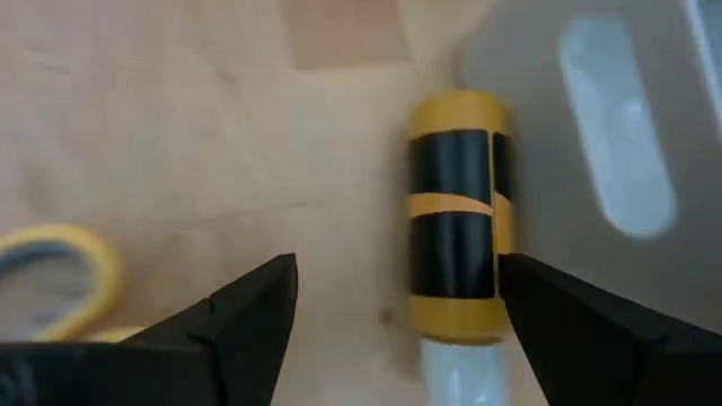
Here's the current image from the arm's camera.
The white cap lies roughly 0.036 m from the fingertips.
